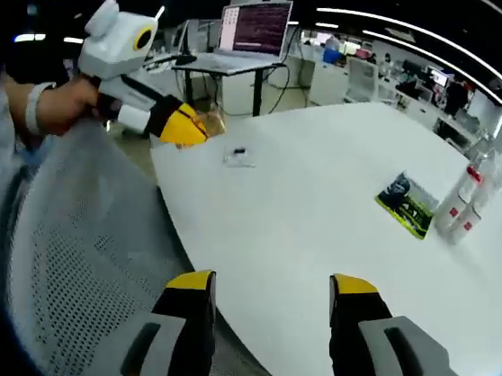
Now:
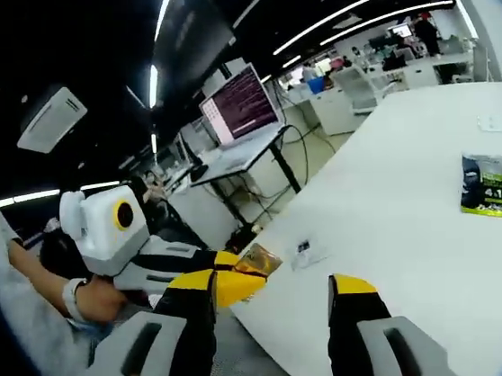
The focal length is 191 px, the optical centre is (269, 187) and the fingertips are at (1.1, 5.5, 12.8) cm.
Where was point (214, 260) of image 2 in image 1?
[179, 107]
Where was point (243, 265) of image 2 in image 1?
[198, 120]
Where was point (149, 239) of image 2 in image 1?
[139, 71]
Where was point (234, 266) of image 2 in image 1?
[192, 117]
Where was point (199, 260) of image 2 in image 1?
[169, 101]
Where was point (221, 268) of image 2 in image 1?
[183, 113]
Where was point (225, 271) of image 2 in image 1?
[184, 116]
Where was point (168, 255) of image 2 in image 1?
[148, 86]
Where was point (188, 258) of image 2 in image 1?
[162, 96]
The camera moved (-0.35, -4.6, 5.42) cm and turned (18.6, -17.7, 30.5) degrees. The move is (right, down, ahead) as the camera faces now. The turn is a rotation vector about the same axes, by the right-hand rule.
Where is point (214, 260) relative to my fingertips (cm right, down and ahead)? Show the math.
Match in image 1: (179, 107)
Lens distortion: too large to triangulate
Estimated depth ≈ 15.9 cm
Right of the camera ≈ -5.0 cm
Down from the camera ≈ 6.6 cm
From the fingertips = (right, down, depth) − fingertips = (-5.0, 6.6, 15.9) − (1.1, 5.5, 12.8) = (-6.1, 1.1, 3.1) cm
Would closing now pinch that exact spot? no
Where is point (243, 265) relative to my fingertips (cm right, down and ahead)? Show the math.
Match in image 1: (198, 120)
Lens distortion: too large to triangulate
Estimated depth ≈ 14.0 cm
Right of the camera ≈ -2.1 cm
Down from the camera ≈ 6.2 cm
From the fingertips = (right, down, depth) − fingertips = (-2.1, 6.2, 14.0) − (1.1, 5.5, 12.8) = (-3.2, 0.7, 1.2) cm
Would closing now pinch that exact spot? maybe
